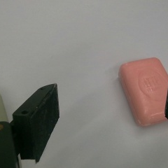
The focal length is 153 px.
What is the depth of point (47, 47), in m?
0.230
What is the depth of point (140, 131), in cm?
17.2
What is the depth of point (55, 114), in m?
0.091
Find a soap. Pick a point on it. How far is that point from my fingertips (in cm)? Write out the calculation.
Where the fingertips would meet: at (109, 94), depth ≈ 11.4 cm
Soap: at (146, 90), depth ≈ 16.7 cm
Forward = object depth - fingertip depth = 16.7 - 11.4 = 5.3 cm
Right of the fingertips ≈ 4.4 cm
Down from the fingertips ≈ 0.0 cm
Total distance = √(forward² + right² + down²) = √(5.3² + 4.4² + 0.0²) = 6.9 cm
